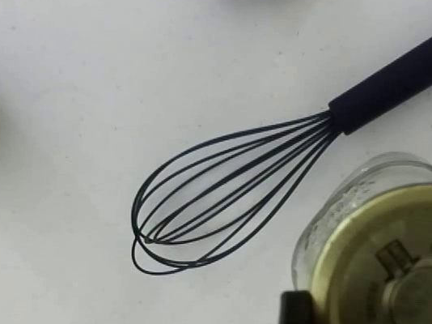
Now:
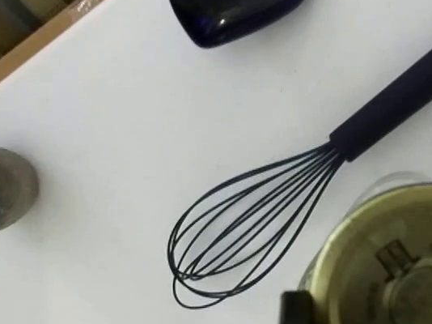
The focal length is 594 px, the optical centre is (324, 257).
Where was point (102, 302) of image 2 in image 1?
[44, 262]
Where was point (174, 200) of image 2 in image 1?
[142, 156]
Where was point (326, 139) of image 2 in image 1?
[323, 108]
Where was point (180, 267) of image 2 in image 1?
[143, 229]
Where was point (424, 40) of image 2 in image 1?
out of view
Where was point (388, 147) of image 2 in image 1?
[386, 125]
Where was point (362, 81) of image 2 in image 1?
[367, 53]
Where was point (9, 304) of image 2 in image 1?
out of view
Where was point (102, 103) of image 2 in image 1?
[78, 38]
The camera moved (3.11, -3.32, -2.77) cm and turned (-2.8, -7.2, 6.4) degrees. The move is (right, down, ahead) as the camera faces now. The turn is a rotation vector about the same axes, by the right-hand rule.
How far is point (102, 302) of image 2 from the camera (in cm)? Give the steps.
Same point in image 1: (44, 262)
Lens distortion: small
Corrected for the turn = (44, 262) rotated by (2.8, 7.2, -6.4) degrees = (131, 259)
Disparity in y = 259 − 302 = -43 px
Pixels from centre = 259 − 257 = 2 px
Depth = (focal length × move down − pixels from centre × move ahead) ÷ disparity = (594 × (-3.32) − 2 × (-2.77)) ÷ (-43) = (-1972.08 − (-5.54)) ÷ (-43) = -1966.54 ÷ (-43) = 45.7 cm
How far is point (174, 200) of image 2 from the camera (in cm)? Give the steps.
Same point in image 1: (142, 156)
Lens distortion: small
Corrected for the turn = (142, 156) rotated by (2.8, 7.2, -6.4) degrees = (208, 146)
Disparity in y = 146 − 200 = -54 px
Pixels from centre = 146 − 257 = -111 px
Depth = (focal length × move down − pixels from centre × move ahead) ÷ disparity = (594 × (-3.32) − (-111) × (-2.77)) ÷ (-54) = (-1972.08 − 307.47) ÷ (-54) = -2279.55 ÷ (-54) = 42.2 cm
